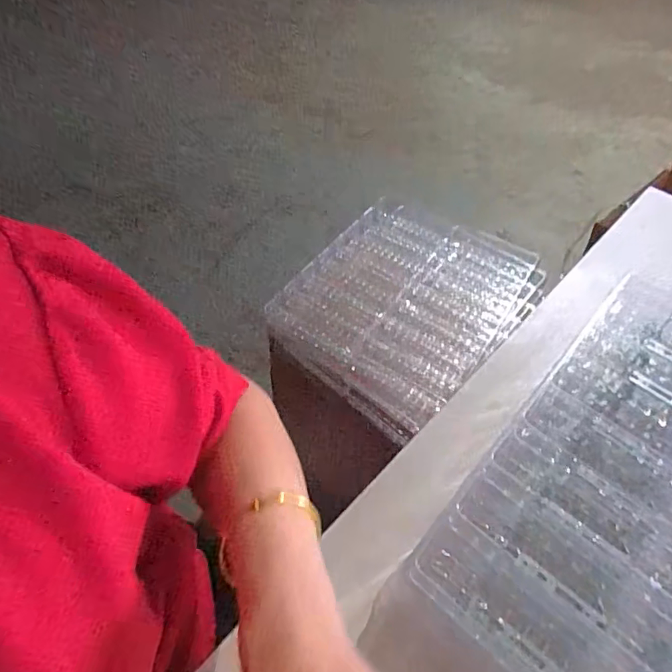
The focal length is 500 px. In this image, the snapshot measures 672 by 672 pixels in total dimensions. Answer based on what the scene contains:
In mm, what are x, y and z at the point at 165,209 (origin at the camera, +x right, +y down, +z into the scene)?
(-259, -191, 755)

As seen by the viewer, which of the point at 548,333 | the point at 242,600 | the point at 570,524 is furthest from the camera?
the point at 548,333

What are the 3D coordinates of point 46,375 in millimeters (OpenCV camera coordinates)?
(-135, 18, 233)

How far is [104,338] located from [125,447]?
0.062m

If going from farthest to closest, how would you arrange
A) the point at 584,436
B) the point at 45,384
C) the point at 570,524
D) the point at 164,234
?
the point at 164,234 > the point at 584,436 > the point at 570,524 > the point at 45,384

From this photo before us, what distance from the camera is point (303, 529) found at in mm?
306

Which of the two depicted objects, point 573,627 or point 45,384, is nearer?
point 45,384

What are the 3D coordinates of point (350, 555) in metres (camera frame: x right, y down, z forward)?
(0.013, 0.197, 0.447)

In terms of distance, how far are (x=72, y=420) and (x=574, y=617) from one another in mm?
354

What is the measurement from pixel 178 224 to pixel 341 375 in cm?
35.5

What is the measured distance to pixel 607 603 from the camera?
35.8 centimetres

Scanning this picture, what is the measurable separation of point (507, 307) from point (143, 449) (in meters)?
0.753

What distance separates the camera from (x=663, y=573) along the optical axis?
377mm

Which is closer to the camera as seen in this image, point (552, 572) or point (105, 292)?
point (105, 292)

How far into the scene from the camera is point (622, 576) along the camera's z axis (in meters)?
0.371

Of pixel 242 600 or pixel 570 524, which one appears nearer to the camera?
pixel 242 600

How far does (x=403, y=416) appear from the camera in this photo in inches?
31.60

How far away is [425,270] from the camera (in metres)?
0.950

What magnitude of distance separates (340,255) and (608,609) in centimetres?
73.7

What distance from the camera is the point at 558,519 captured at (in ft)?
1.293

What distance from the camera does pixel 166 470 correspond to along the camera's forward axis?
1.001 feet

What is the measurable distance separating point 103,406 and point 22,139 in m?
0.570

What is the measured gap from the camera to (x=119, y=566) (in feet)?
0.888
